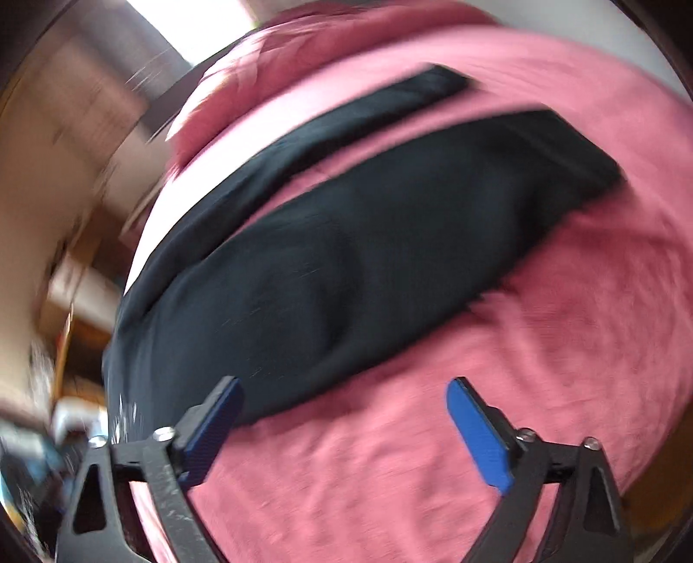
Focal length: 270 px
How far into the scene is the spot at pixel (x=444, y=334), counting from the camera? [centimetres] 17.3 centimetres.
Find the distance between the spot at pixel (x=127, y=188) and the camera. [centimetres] 128.3 centimetres.
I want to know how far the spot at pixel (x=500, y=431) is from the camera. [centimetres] 7.1 centimetres.
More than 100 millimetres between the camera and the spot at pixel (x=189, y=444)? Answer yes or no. No.
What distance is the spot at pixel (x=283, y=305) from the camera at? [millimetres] 238 millimetres.
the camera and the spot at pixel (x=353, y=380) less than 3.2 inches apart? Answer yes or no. No.
